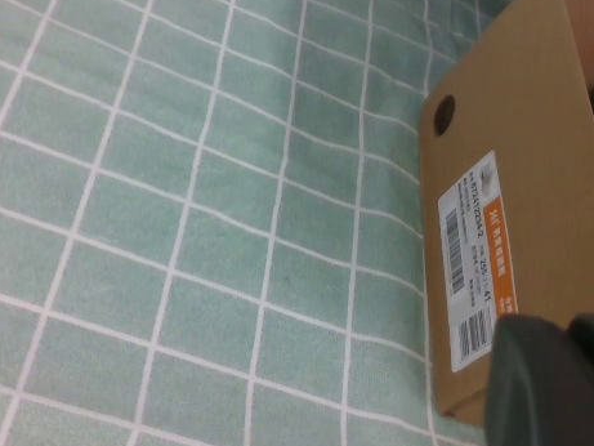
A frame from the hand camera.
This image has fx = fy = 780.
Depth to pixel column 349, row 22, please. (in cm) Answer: The camera is 51.6 cm from pixel column 349, row 22.
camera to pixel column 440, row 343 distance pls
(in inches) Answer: 15.7 in.
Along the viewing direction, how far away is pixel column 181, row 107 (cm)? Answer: I'd estimate 41.0 cm.
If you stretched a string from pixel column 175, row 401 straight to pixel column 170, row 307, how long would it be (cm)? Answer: approx 4.3 cm
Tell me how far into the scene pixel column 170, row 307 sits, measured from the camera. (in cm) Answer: Depth: 34.7 cm.
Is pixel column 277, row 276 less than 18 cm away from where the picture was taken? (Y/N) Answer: N
